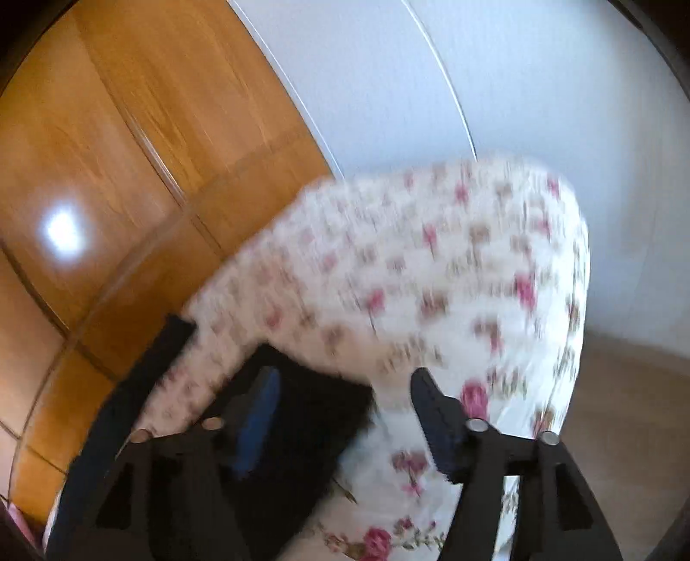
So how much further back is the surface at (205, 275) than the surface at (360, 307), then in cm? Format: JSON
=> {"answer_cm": 28.9}
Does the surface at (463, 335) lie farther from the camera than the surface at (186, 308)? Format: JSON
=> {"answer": false}
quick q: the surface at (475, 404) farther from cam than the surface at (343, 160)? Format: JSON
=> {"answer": false}
